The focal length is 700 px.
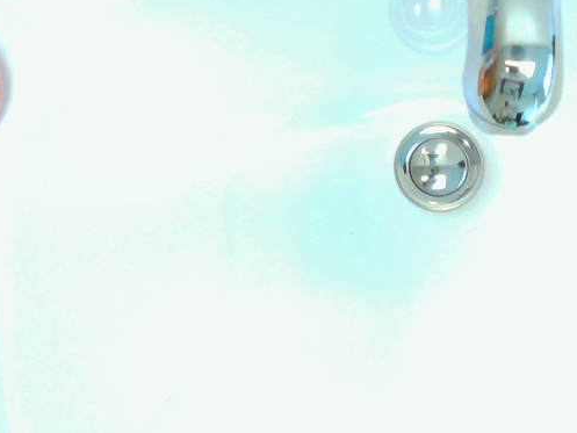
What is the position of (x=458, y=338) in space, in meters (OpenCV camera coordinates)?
(0.102, 0.073, 0.420)

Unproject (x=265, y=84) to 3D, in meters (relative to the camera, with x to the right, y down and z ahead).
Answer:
(-0.015, -0.083, 0.443)

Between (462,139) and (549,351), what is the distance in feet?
0.446

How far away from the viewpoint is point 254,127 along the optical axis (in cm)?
44.3

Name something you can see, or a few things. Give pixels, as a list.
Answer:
- spout (512, 52)

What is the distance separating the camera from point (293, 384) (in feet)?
1.401

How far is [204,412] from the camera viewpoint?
1.413ft

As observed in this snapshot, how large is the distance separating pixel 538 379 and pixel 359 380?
105mm

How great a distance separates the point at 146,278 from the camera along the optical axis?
0.443 metres

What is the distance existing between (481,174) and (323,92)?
0.110 metres

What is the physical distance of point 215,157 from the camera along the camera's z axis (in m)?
0.444

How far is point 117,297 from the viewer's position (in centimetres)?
44.3

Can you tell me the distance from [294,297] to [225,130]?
0.371 ft

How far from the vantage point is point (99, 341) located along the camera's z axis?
442mm

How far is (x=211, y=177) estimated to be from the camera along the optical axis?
0.443 meters
